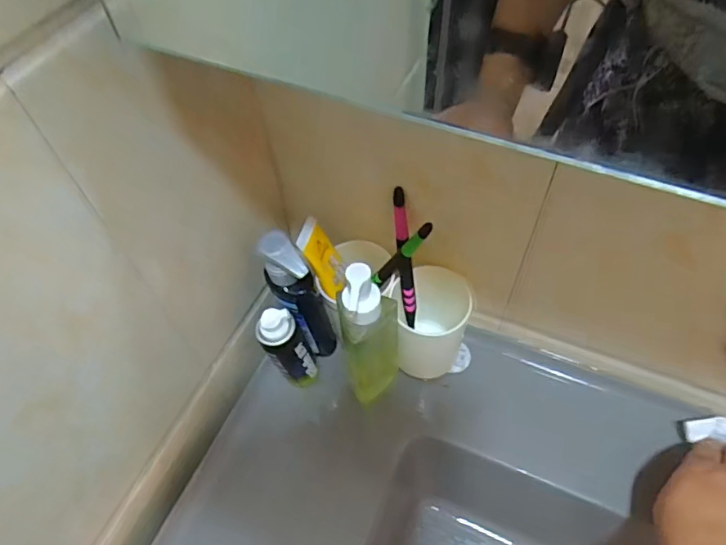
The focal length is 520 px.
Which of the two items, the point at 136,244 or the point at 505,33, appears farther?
the point at 505,33

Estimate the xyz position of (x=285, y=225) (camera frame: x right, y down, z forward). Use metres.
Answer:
(-0.071, -0.044, 0.487)

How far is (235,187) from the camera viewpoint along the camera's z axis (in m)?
0.396

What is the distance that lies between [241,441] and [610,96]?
2.058 ft

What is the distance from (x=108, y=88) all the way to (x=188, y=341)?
0.215 m

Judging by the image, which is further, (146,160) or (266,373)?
(266,373)

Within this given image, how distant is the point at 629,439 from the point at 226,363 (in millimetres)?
367

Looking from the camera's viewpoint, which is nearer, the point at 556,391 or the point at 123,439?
the point at 123,439

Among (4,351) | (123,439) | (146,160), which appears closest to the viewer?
(4,351)

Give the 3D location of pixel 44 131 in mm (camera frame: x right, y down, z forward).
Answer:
(-139, -62, 233)

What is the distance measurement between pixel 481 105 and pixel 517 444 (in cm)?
39.8

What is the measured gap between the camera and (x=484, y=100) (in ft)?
2.088

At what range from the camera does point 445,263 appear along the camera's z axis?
433mm

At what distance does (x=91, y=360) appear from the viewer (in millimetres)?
313

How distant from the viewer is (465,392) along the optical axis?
0.484 m

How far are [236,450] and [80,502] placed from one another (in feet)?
0.421

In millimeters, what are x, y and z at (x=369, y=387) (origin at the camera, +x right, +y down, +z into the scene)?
(6, 99, 451)

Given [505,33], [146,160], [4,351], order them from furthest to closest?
[505,33] > [146,160] > [4,351]

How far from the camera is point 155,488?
436 mm

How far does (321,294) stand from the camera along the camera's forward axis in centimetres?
43.0

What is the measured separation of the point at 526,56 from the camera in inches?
24.22

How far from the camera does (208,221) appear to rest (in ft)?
1.249

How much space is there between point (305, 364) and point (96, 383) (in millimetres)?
170
